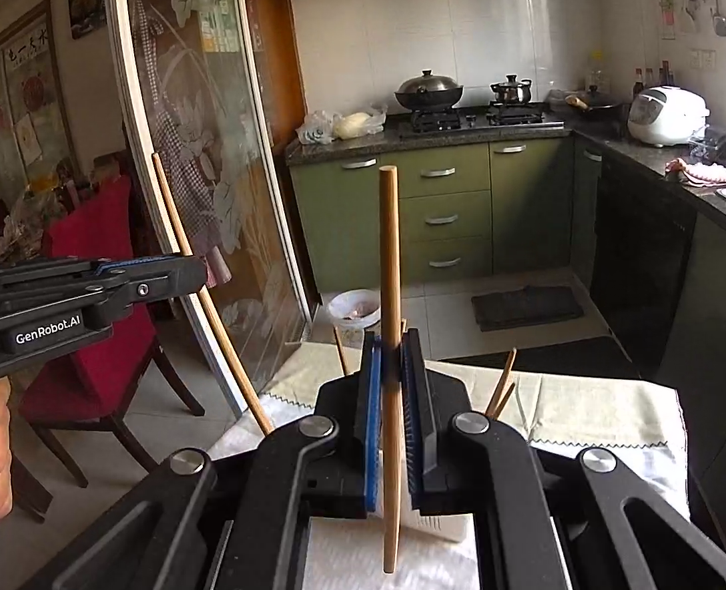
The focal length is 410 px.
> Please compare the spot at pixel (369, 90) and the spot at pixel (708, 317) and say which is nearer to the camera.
the spot at pixel (708, 317)
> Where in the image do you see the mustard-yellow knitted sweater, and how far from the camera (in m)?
This image doesn't seem to have a mustard-yellow knitted sweater in it.
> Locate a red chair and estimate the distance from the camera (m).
(135, 360), 1.20 m
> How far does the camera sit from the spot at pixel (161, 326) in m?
2.18 m
